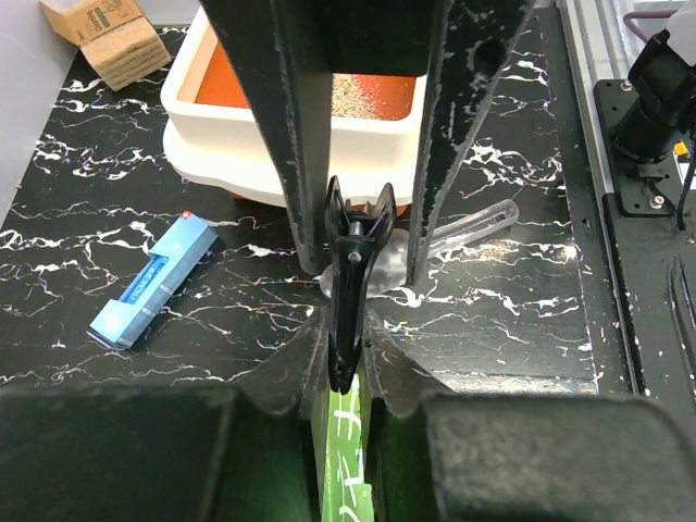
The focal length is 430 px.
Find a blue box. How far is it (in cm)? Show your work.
Position in the image: (122, 321)
Opposite edges: (102, 345), (203, 221)
Size in pixels = √((203 − 102)² + (345 − 221)²) = 160 px
True size ≈ 16.7 cm
Depth = focal length × true size / size in pixels = 430 × 16.7 / 160 = 44.9 cm
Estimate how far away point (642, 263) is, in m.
0.453
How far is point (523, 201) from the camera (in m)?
0.496
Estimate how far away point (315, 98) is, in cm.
13.5
